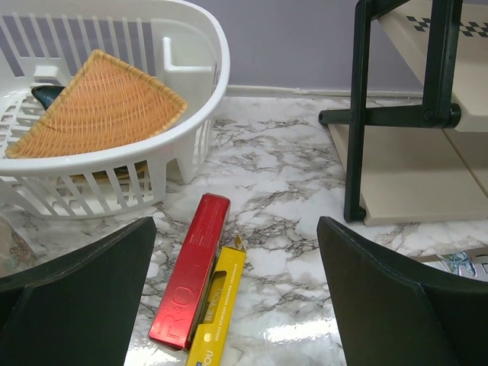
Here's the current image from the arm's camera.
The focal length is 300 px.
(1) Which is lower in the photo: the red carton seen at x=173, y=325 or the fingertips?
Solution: The red carton seen at x=173, y=325.
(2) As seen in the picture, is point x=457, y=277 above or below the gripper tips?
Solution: Below.
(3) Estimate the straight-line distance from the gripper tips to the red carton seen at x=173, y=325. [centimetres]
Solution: 22.0 centimetres.
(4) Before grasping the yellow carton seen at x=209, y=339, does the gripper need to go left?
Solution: Yes.
